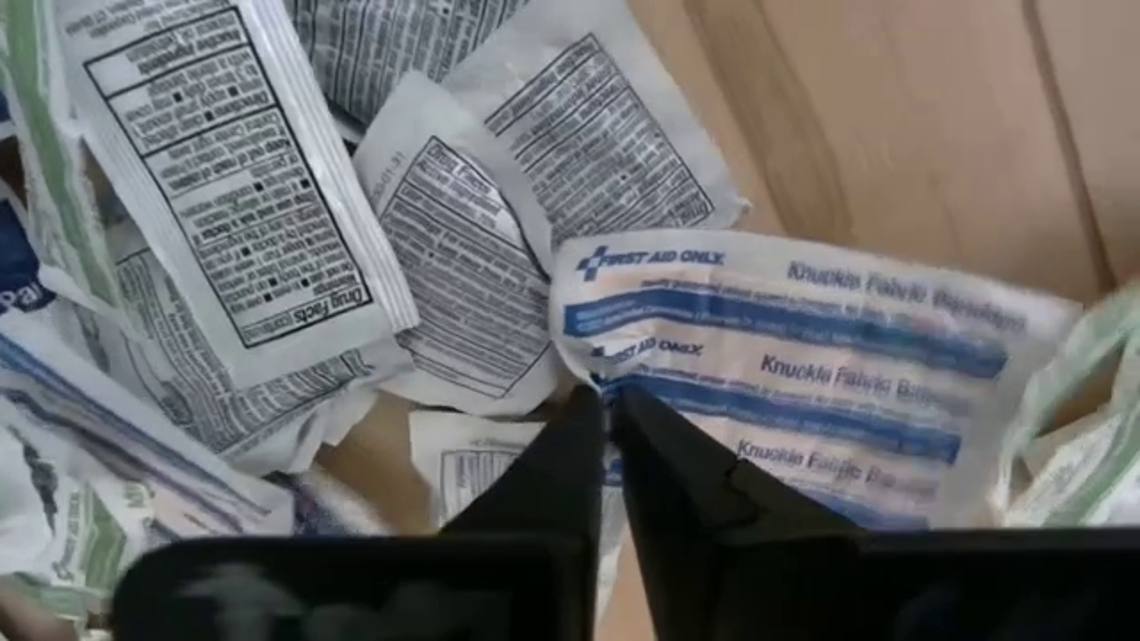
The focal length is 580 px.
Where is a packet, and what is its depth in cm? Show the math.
Position in the image: (841, 357)
Edges: (550, 319), (1006, 420)
Apparent span = √((1006 − 550)² + (420 − 319)²) = 467 px
Physical span ≈ 8.7 cm
Distance from the camera = focal length × physical span ÷ apparent span = 580 × 8.7 ÷ 467 = 10.8 cm
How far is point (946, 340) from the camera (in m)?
0.102
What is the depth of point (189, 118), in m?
0.075
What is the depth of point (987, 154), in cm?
9.0
